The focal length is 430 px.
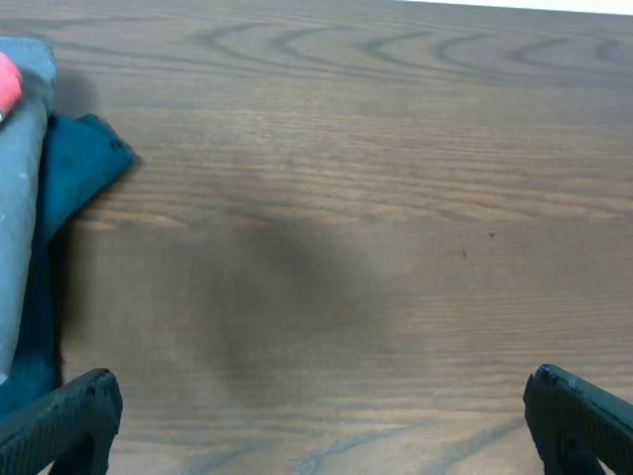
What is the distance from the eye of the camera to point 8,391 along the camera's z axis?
27.5 cm

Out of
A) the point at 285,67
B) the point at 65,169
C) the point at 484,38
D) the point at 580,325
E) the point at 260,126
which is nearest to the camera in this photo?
the point at 65,169

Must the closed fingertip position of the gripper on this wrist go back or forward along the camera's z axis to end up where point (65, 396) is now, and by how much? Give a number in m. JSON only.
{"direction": "back", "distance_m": 0.019}

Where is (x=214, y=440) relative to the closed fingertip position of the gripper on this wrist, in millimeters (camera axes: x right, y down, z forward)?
(-74, 112, 213)

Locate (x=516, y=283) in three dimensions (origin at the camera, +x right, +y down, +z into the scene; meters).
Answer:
(0.186, 0.042, 0.394)

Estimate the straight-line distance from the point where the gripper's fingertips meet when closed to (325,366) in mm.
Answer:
256

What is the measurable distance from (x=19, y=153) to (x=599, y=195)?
532 millimetres

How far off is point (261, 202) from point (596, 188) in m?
0.363

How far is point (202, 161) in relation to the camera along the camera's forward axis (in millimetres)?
422

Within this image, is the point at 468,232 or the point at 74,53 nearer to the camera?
the point at 468,232

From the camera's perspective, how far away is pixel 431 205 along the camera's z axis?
425 mm

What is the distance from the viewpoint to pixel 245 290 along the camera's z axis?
36.4 cm

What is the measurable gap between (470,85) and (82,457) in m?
0.541

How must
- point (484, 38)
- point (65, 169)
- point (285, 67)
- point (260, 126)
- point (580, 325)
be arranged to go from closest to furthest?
point (65, 169)
point (580, 325)
point (260, 126)
point (285, 67)
point (484, 38)

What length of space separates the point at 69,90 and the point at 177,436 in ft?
1.195

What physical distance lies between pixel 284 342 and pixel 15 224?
0.202m

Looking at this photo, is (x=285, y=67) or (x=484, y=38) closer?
(x=285, y=67)

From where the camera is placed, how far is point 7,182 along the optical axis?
275 mm

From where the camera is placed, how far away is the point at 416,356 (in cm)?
35.2

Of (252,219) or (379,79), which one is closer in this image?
(252,219)

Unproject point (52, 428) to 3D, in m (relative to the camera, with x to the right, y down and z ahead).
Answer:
(-0.044, 0.032, 0.072)

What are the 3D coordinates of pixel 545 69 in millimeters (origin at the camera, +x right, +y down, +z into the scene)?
(296, -218, 545)

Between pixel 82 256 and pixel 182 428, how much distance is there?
166 millimetres

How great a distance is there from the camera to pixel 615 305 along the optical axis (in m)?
0.394

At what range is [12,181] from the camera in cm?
27.7

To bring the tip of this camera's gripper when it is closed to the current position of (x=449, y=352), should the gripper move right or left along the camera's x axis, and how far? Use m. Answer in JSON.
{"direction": "right", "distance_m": 0.110}

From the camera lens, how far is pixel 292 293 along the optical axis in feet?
1.203
